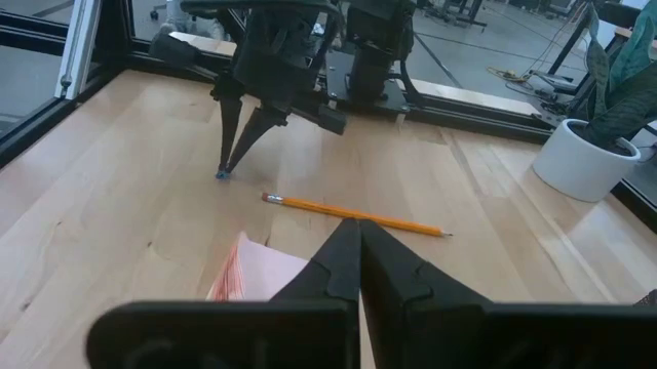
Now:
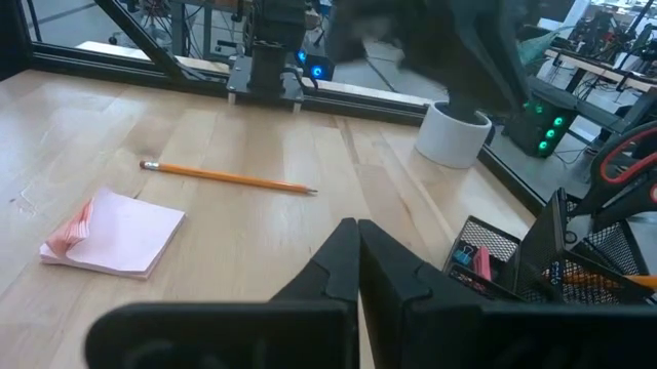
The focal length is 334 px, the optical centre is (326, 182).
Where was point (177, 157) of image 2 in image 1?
[293, 185]
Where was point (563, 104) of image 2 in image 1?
hidden
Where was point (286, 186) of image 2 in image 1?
[418, 227]
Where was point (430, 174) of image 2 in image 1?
[560, 209]
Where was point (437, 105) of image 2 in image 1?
[571, 125]
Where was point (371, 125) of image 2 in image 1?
[478, 140]
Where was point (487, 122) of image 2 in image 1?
[635, 152]
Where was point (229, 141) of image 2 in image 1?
[341, 164]
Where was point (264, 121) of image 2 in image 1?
[369, 135]
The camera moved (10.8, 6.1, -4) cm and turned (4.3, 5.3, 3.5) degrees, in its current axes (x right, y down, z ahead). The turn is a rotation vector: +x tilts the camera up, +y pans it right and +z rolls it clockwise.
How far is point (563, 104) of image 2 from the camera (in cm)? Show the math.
Same point in image 1: hidden, so can't triangulate
Depth by eye: about 281.1 cm
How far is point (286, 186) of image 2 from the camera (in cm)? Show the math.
Same point in image 1: (418, 227)
Lens distortion: small
Corrected for the turn = (418, 227) rotated by (-4.3, -5.3, -3.5) degrees = (390, 247)
Parallax in x = 390 - 286 = 104 px
Pixels from centre = 390 - 326 = 64 px
Depth = (focal length * move right - pixels from centre * move ahead) / parallax = (334 * 10.8 - 64 * (-4)) / 104 = (3607.2 - (-256)) / 104 = 3863.2 / 104 = 37.1 cm
